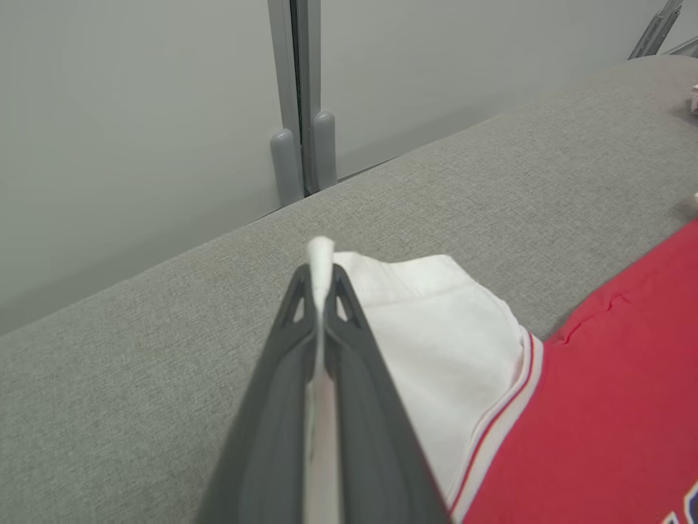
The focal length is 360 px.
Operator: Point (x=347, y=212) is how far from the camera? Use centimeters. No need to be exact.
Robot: ~29 cm.
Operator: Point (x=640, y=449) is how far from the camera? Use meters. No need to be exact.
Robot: ~0.18 m.
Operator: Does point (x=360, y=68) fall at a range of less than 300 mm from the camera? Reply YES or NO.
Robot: NO.
